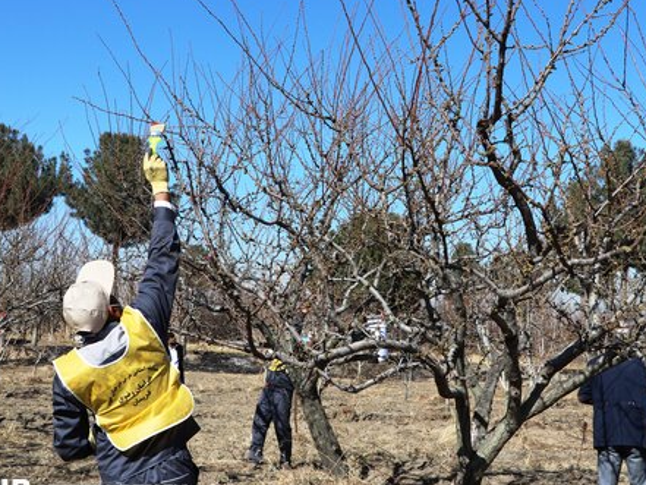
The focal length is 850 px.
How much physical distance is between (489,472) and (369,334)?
5.11 m

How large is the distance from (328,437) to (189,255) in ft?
9.49

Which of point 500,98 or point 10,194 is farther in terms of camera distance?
point 10,194

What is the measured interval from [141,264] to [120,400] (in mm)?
5654

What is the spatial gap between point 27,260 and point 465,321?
8.19 m

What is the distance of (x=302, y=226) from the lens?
5.50 meters

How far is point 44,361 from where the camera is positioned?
1009 inches

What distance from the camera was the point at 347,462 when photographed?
835 centimetres

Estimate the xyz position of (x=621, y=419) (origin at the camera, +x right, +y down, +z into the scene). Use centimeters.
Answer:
(193, 115, 541)

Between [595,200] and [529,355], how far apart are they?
1.35m

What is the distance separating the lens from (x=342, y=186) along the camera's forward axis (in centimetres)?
492

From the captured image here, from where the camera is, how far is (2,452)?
9.40 m

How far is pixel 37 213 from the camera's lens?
39.1 feet

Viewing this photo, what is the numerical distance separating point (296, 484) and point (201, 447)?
2827 millimetres

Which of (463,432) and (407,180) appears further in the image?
(463,432)

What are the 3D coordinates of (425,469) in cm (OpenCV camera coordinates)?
(106, 234, 871)

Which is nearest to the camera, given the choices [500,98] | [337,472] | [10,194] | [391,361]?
[500,98]

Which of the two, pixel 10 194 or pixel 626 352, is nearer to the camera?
pixel 626 352

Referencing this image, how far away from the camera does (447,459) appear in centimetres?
932

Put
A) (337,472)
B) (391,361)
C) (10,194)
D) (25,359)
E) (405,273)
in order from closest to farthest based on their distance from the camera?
1. (391,361)
2. (405,273)
3. (337,472)
4. (10,194)
5. (25,359)

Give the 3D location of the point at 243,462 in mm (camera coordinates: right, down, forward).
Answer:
(-841, 2342, 9102)

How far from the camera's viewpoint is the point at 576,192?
415 cm

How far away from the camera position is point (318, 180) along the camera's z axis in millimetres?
5755
